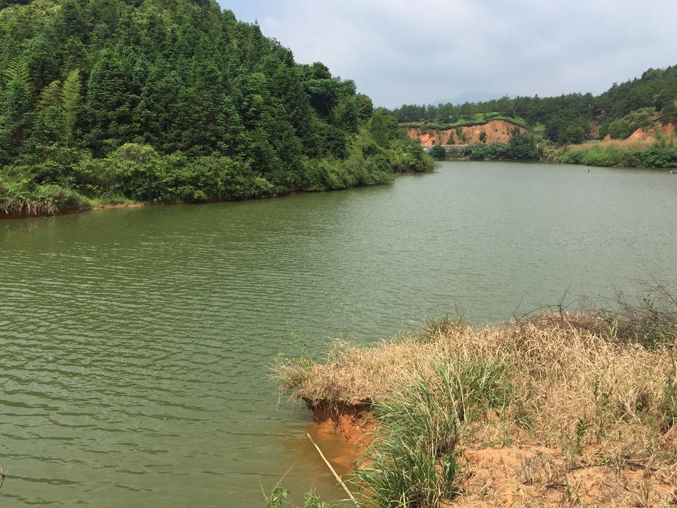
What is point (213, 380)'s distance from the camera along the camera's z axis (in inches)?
365

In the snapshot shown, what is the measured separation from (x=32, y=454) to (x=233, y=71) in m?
44.4

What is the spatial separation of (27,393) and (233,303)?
19.2 ft

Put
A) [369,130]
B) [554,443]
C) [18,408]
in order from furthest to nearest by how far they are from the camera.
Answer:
1. [369,130]
2. [18,408]
3. [554,443]

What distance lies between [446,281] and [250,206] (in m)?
21.1

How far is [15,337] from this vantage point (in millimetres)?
11043

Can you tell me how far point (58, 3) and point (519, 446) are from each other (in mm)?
76629

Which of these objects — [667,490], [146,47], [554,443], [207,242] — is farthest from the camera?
[146,47]

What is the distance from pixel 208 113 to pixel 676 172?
69067 millimetres

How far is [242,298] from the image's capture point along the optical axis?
14131 mm

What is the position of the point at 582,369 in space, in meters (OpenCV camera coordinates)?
(3.23, 1.54, 6.42)

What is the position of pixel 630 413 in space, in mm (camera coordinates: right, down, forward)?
(3228, 1769, 5357)

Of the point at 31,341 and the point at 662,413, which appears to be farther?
the point at 31,341

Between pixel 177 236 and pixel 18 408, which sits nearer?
pixel 18 408

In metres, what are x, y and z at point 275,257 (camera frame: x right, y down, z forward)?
(-2.54, 0.16, 19.25)

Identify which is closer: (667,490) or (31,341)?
(667,490)

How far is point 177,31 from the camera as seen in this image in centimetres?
5037

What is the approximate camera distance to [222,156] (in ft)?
123

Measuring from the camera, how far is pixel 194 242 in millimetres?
21800

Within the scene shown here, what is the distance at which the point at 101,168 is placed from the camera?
32.0 metres

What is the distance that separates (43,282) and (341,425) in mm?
12418

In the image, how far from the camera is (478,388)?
250 inches

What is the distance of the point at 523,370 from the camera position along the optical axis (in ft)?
22.7
